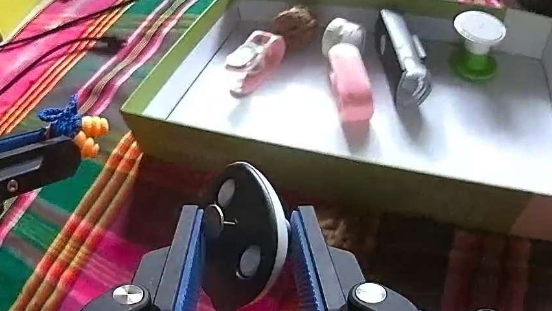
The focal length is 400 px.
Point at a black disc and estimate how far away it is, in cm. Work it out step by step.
Location: (244, 245)
Edge pixels: (244, 307), (247, 163)
Size in pixels = √((247 - 244)² + (307 - 163)²) = 144 px
Physical size ≈ 4.2 cm
Distance from the camera = focal length · physical size / size in pixels = 400 · 4.2 / 144 = 11.7 cm
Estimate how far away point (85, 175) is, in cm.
23.1
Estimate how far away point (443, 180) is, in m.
0.142
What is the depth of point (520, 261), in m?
0.139
